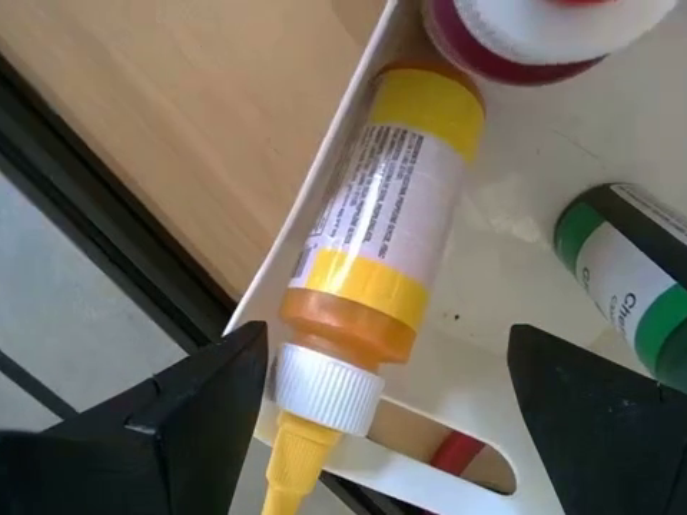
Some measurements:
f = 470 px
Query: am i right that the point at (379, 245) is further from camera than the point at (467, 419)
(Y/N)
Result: N
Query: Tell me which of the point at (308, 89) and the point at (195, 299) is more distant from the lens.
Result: point at (195, 299)
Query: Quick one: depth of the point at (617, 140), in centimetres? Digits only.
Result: 15.1
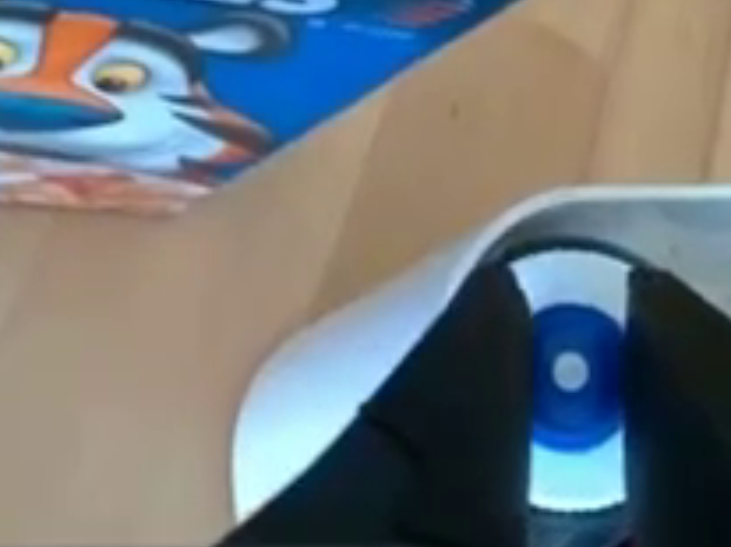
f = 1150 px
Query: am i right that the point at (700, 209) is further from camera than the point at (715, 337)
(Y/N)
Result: Y
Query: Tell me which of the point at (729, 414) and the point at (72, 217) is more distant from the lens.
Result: point at (72, 217)
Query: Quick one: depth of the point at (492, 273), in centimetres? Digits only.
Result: 10.4
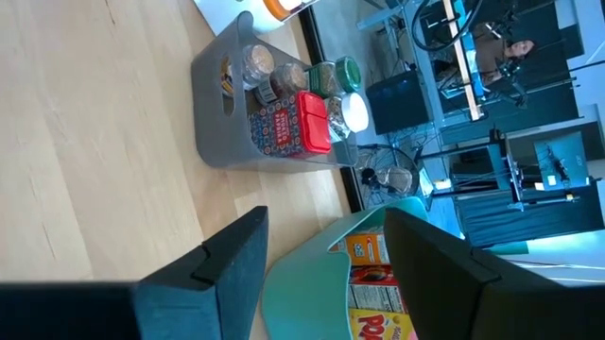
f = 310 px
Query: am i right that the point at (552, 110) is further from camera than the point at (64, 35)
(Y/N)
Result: Y
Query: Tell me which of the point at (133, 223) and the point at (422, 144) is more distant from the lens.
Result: point at (422, 144)
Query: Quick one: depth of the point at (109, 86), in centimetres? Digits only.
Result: 25.0
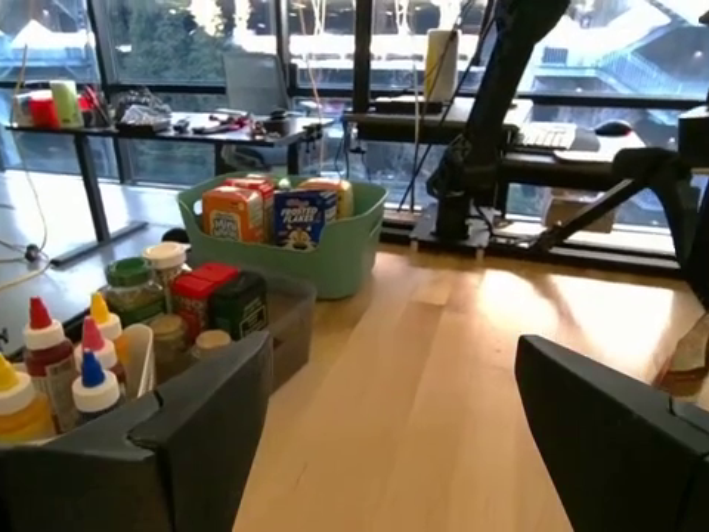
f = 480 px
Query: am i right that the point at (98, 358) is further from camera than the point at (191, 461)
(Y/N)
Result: Y
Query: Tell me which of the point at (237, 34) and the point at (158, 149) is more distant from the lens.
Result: point at (158, 149)
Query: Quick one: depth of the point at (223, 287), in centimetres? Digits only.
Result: 48.2
